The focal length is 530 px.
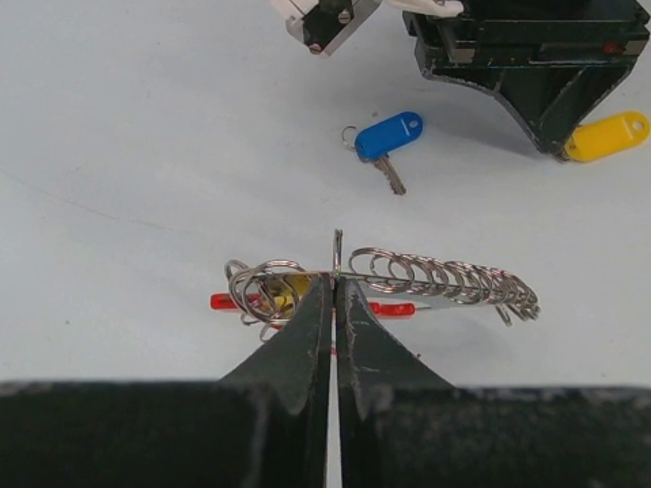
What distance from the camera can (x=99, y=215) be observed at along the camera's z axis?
439mm

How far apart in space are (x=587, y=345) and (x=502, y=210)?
9.2cm

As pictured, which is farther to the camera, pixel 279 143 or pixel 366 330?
pixel 279 143

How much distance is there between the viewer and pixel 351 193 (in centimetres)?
36.3

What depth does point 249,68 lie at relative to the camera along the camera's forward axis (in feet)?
1.369

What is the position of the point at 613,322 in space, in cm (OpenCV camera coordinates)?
(16.0, 4.4, 29.0)

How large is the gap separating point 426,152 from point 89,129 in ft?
0.979

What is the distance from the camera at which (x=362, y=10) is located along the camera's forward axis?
225 millimetres

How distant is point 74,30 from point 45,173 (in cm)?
14.2

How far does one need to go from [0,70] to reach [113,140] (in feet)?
0.584

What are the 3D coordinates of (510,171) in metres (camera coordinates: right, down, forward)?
(0.116, -0.045, 0.328)

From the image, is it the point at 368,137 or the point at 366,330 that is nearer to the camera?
the point at 366,330

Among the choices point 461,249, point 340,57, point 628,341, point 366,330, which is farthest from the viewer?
point 340,57

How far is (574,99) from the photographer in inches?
10.49

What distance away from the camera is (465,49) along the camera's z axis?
22.0 cm

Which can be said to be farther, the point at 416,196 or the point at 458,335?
the point at 416,196

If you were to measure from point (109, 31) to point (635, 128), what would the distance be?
43.9 cm

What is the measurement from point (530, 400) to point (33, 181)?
1.712ft

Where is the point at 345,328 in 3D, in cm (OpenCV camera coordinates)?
(0.4, 1.7, 10.8)

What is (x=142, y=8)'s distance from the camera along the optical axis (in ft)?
1.555

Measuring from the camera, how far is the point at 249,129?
405 mm

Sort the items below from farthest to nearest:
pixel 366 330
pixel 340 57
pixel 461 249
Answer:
pixel 340 57
pixel 461 249
pixel 366 330

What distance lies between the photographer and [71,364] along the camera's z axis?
416mm
